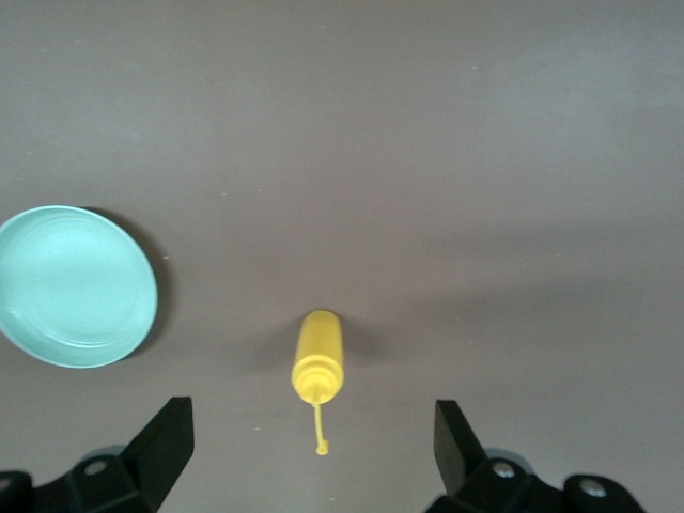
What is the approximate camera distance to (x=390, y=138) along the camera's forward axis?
1.551 feet

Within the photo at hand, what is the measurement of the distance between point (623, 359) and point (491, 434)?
0.201m

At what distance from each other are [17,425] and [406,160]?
24.16 inches

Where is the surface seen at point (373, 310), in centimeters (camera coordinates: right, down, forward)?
(3.6, 6.5, 51.9)

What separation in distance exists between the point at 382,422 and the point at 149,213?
0.399 m

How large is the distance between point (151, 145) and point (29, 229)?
0.173 metres

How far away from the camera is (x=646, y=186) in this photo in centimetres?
49.2

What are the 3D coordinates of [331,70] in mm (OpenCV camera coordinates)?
(-14, -208, 455)

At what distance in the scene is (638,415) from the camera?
0.562 metres

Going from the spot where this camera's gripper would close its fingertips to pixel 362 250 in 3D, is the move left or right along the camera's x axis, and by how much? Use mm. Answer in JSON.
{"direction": "right", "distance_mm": 33}

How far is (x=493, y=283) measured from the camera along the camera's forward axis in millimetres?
514

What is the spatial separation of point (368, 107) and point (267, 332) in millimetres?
298

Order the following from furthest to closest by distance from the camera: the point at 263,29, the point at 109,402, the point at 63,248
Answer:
the point at 109,402, the point at 63,248, the point at 263,29

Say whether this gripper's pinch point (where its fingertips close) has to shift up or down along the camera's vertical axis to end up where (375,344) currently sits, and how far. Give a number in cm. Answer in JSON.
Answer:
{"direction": "down", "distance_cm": 5.1}

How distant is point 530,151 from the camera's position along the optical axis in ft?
1.573

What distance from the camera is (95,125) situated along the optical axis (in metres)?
0.463

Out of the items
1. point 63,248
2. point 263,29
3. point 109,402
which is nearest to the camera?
point 263,29

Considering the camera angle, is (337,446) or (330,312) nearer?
(330,312)

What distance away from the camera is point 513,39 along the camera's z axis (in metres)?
0.452

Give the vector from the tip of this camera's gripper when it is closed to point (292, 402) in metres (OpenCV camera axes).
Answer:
(-0.059, 0.131, 0.383)

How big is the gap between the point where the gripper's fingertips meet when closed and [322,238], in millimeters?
344

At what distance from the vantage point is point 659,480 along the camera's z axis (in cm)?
58.8

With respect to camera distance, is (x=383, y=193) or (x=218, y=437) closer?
(x=383, y=193)

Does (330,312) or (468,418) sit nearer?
(330,312)

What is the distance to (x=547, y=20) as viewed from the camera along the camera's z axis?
448 mm

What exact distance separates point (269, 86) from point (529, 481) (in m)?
0.452

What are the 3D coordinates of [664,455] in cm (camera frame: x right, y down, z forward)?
(45.0, 27.8, 57.8)
